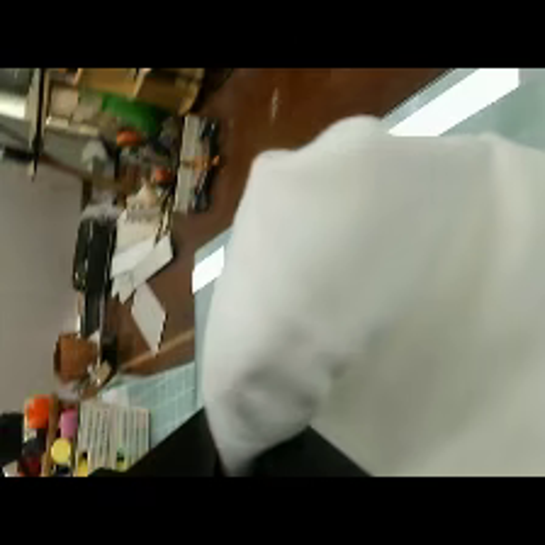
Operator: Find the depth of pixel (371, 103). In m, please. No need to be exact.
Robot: I'd estimate 0.63 meters.
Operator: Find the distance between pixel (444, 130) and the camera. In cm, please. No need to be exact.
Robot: I'd estimate 54 centimeters.
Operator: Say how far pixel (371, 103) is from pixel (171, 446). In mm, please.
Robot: ~580 millimeters
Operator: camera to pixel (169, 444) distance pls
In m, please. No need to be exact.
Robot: About 0.15 meters from the camera.
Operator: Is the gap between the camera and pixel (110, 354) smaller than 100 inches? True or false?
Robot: True
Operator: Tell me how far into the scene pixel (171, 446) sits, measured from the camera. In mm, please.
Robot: Somewhere near 148 millimeters.
